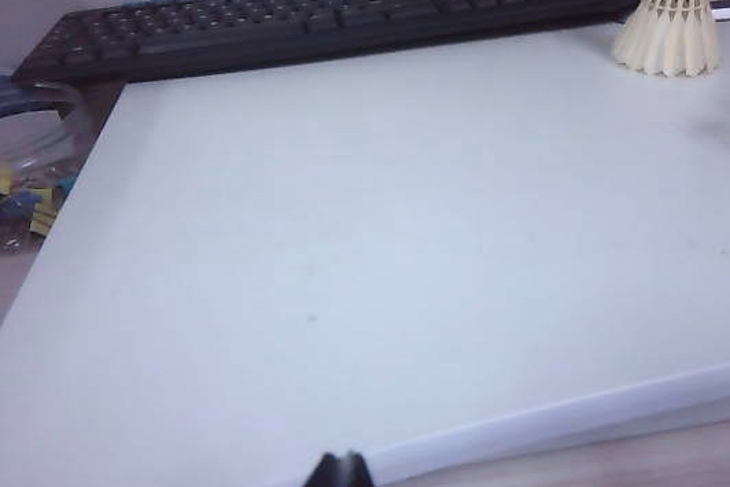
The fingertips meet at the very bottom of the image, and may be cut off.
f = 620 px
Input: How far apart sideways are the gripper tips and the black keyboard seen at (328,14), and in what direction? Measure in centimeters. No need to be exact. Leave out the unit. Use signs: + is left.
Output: 5
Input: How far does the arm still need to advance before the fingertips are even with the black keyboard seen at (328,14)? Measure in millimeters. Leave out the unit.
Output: 396
